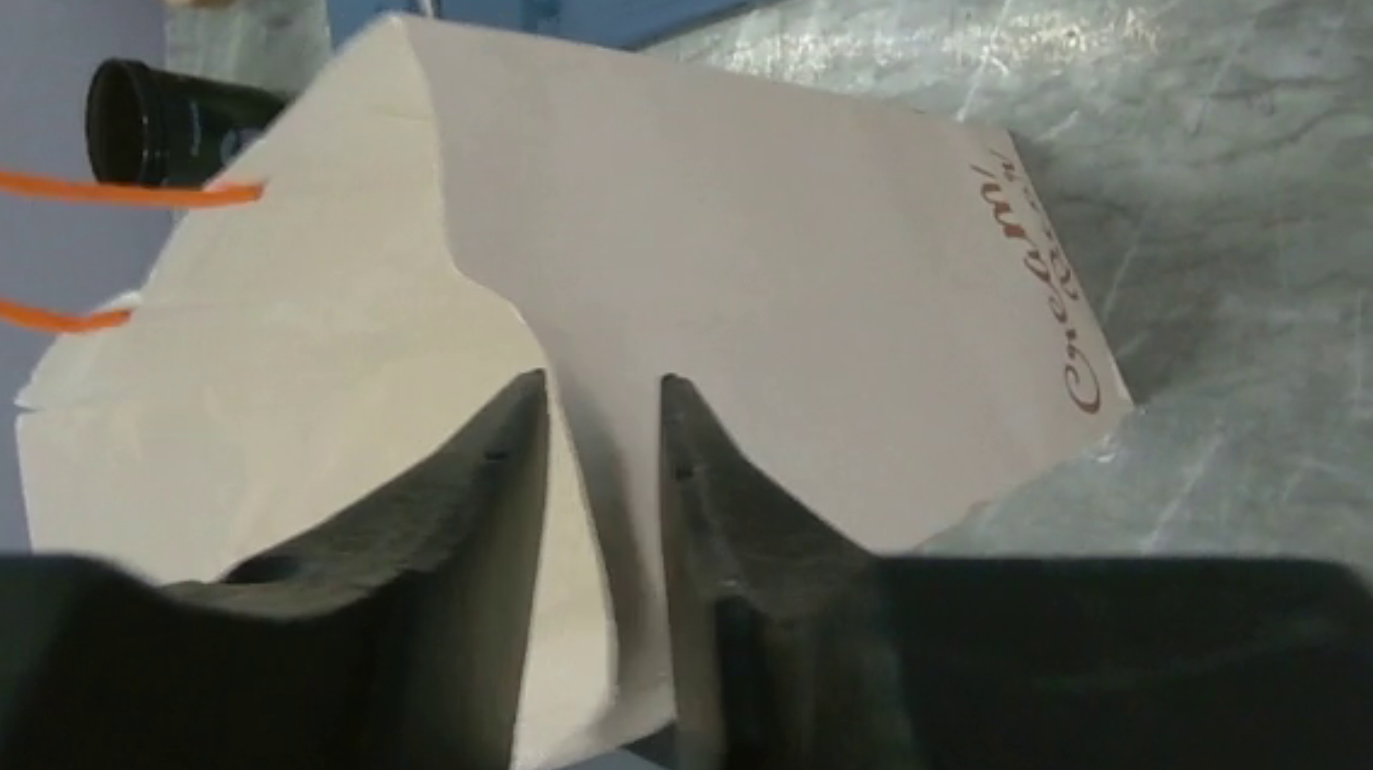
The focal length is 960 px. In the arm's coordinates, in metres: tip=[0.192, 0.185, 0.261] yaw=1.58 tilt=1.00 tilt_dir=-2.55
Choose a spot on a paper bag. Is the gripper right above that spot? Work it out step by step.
Paper bag: at (848, 265)
Where the gripper would land: (641, 391)
Gap right in the picture ≈ -0.009 m, ignoring height (the point only appears right of the landing spot because of the viewpoint)
Gap up in the picture ≈ 0.015 m
Picture right, in the arm's axes = (cos(yaw), sin(yaw)) = (cos(1.58), sin(1.58)) = (-0.009, 1.000)
Picture up, in the arm's axes = (-sin(yaw), cos(yaw)) = (-1.000, -0.009)
Move = gap right · picture right + gap up · picture up = -0.009 · (-0.009, 1.000) + 0.015 · (-1.000, -0.009) = (-0.015, -0.009) m
Target = tip + move = (0.192, 0.185) + (-0.015, -0.009) = (0.177, 0.176) m
Length of the move = √((-0.015)² + (-0.009)²) = 0.017 m
Lined up (within 0.02 m)? 0.017 < 0.02, so yes
